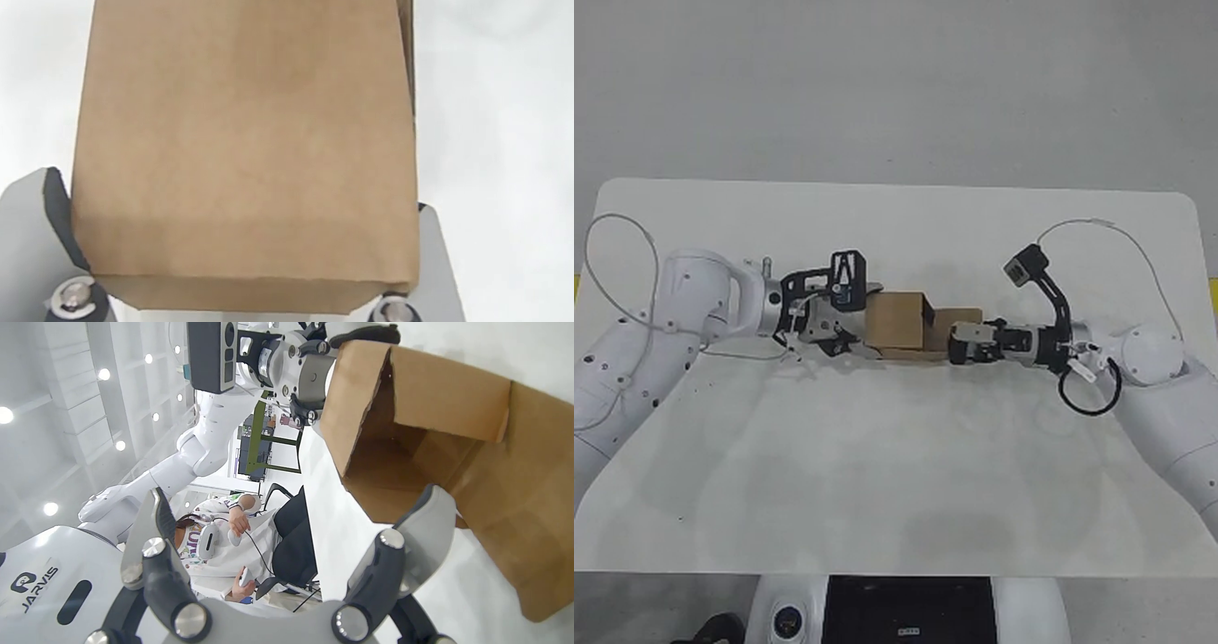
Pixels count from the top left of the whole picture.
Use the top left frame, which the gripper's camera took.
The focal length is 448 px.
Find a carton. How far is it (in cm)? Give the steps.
Position in the image: (243, 118)
Endpoints: (77, 134), (415, 145)
Apparent size = sqrt((415 - 77)**2 + (145 - 134)**2) = 338 px
Physical size ~ 8.0 cm
Depth = focal length * physical size / apparent size = 448 * 8.0 / 338 = 10.6 cm
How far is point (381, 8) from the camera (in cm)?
11.7
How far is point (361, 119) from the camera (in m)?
0.11
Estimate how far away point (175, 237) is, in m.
0.10
